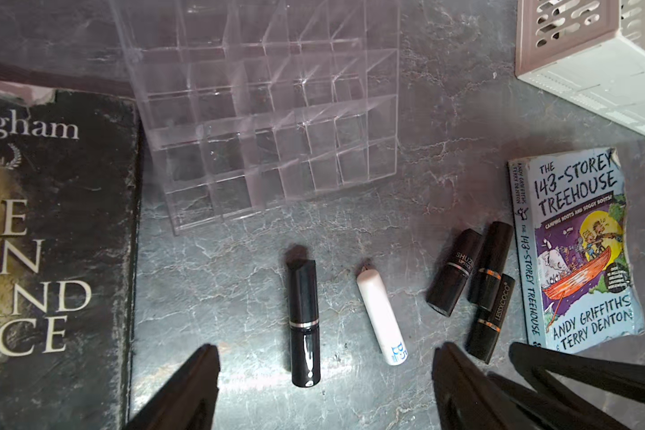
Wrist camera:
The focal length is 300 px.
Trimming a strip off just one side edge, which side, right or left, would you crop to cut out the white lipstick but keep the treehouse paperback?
Left.
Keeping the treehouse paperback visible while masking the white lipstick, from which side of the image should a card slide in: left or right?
Left.
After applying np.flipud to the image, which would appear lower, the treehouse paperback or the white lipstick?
The treehouse paperback.
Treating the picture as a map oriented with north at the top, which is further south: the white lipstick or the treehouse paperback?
The white lipstick.
